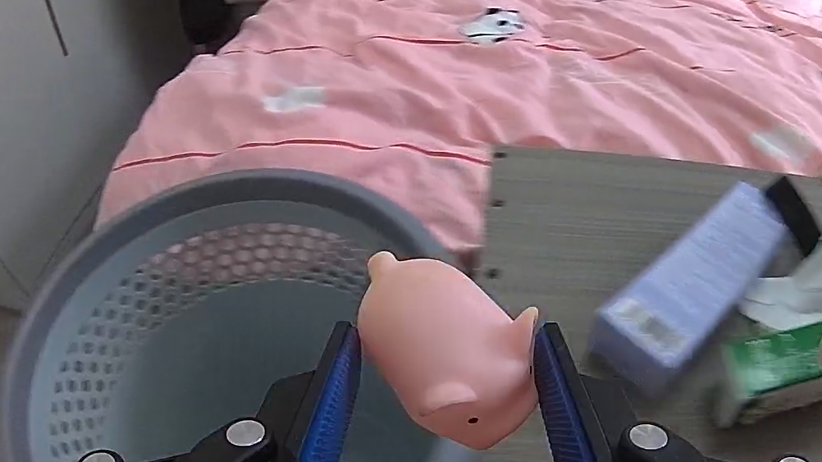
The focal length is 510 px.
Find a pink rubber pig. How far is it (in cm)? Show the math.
Pixel: (454, 358)
Edges: (410, 415), (477, 284)
Size in the image = sqrt((477 - 410)^2 + (415 - 284)^2) = 147 px
Physical size: about 3.2 cm
Distance = focal length * physical size / size in the image = 510 * 3.2 / 147 = 11.1 cm
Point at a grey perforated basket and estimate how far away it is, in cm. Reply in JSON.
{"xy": [212, 291], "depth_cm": 33.9}
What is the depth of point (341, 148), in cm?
48.1
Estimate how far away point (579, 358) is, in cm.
23.9
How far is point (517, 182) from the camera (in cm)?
33.2
